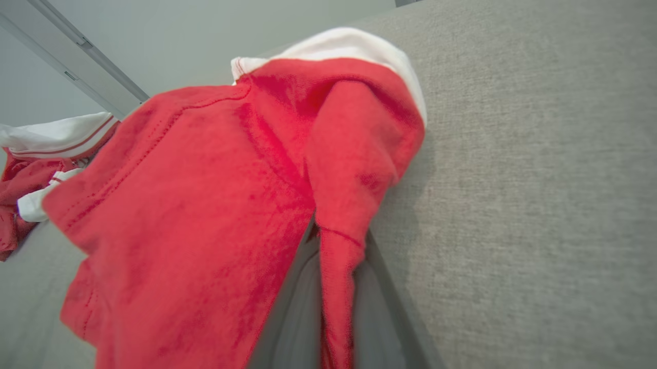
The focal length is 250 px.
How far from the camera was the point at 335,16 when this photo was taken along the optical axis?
1.749 feet

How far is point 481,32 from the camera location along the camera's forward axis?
6.04 inches

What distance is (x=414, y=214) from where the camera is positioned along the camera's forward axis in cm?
10.4

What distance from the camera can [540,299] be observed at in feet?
0.24

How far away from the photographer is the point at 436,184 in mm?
107

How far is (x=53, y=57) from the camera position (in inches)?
27.88

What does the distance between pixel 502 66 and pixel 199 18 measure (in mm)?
713

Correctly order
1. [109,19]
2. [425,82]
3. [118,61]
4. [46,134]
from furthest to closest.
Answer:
1. [118,61]
2. [109,19]
3. [46,134]
4. [425,82]

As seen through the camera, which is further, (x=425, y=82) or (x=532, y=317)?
(x=425, y=82)

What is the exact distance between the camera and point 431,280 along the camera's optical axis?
0.09 metres

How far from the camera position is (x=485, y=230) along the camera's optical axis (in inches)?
3.52

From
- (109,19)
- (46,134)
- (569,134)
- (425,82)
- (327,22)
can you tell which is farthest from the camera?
(109,19)

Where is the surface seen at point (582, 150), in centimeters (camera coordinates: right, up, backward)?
(9.4, 1.2, -9.0)

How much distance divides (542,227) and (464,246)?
0.03m

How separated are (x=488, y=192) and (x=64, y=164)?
449 millimetres

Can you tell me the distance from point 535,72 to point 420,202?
0.09 m

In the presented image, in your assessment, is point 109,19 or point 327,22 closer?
point 327,22

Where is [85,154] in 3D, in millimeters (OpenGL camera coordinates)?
(-341, 41, -343)

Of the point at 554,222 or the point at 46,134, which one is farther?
the point at 46,134

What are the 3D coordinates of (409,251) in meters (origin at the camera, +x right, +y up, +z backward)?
(0.031, -0.026, -0.097)

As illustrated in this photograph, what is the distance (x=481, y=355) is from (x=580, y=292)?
0.03 m

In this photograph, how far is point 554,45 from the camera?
123 mm
